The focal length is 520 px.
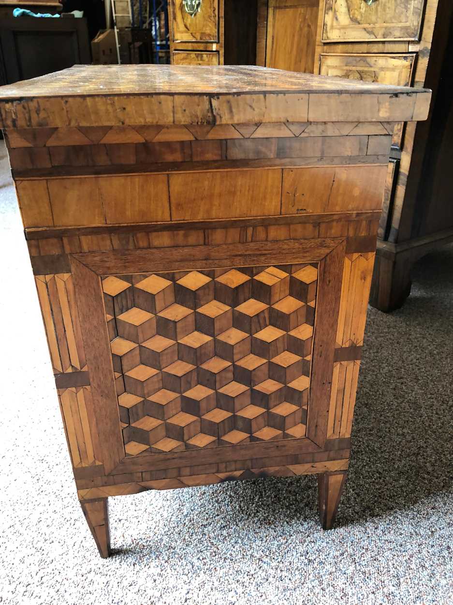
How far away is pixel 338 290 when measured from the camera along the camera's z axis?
682 millimetres

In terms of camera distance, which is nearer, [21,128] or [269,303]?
[21,128]

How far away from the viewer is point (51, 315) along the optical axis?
0.64 meters

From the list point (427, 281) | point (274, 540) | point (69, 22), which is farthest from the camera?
point (69, 22)

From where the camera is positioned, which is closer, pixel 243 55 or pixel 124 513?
pixel 124 513

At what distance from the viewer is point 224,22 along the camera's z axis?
2131 mm

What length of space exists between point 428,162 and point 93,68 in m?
0.92

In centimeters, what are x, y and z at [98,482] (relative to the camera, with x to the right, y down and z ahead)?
(-19, 26, 76)

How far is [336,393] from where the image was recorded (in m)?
0.75

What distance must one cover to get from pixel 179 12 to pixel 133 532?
6.68 feet

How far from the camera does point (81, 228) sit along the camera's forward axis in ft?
1.96

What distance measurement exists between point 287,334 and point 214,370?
112 mm

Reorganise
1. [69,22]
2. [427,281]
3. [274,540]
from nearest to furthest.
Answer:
[274,540], [427,281], [69,22]

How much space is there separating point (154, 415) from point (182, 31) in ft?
6.36

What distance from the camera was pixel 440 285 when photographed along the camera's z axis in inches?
70.5

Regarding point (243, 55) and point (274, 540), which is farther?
point (243, 55)

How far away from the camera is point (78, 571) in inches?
32.2

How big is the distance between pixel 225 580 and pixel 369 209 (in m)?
0.59

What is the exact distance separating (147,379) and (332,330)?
0.26 m

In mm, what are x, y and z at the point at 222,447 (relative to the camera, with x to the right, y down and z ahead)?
(-6, 216, 769)

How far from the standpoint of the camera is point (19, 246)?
211cm

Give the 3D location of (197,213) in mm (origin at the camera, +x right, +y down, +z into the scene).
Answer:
(-34, -105, 609)

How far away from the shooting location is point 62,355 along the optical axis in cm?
66
